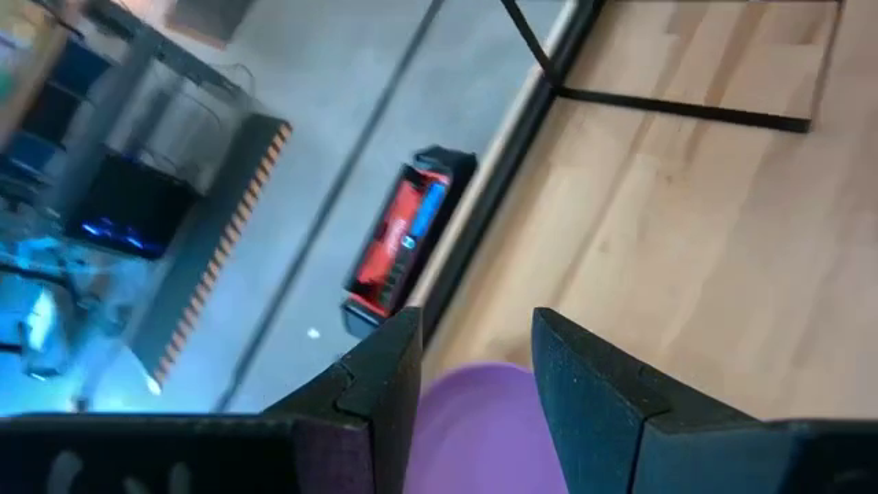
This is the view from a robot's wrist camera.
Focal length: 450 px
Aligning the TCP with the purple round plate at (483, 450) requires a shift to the right.
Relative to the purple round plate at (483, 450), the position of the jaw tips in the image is higher.
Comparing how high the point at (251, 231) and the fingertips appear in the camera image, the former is higher.
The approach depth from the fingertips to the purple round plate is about 19.1 centimeters.
